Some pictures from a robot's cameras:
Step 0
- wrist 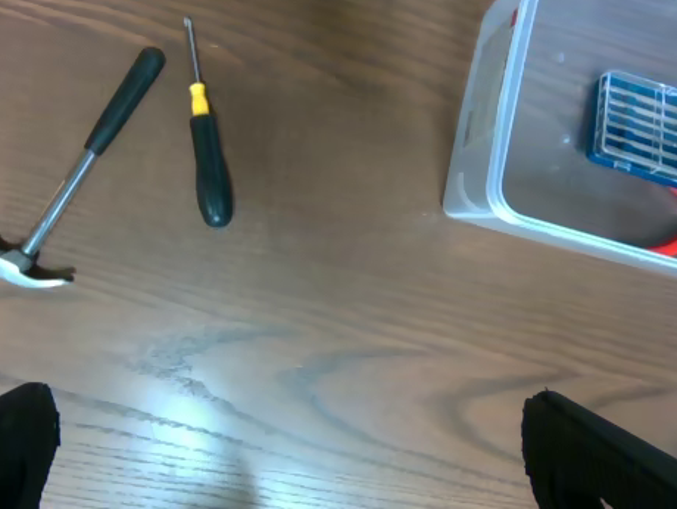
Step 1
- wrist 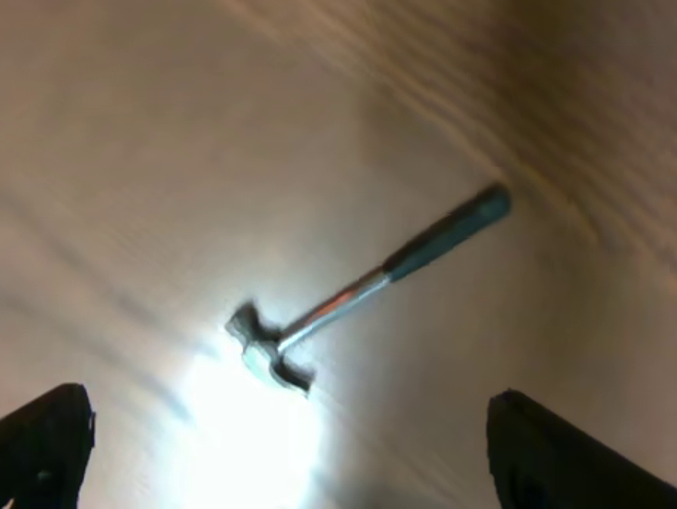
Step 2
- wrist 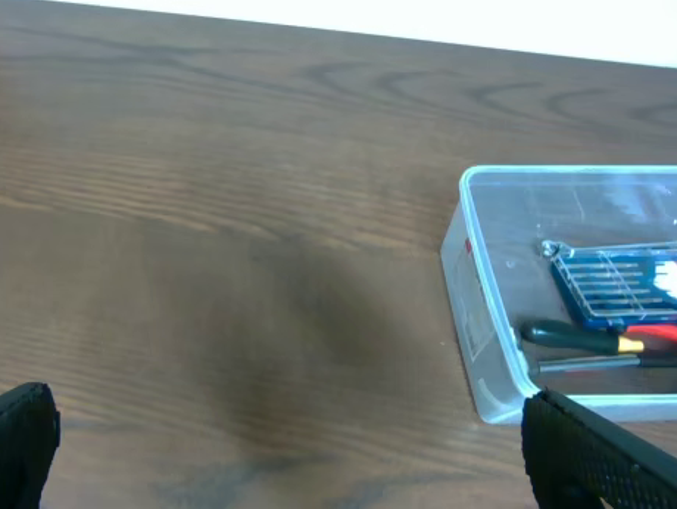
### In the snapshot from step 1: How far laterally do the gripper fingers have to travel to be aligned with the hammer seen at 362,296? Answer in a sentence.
The lateral offset of the hammer seen at 362,296 from the gripper fingertips is 4.3 centimetres right.

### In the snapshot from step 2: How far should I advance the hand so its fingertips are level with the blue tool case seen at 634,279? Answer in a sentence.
The approach depth from the fingertips to the blue tool case seen at 634,279 is about 28.9 centimetres.

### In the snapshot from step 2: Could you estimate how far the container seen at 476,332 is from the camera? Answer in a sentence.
The camera's distance to the container seen at 476,332 comes out to 34.1 centimetres.

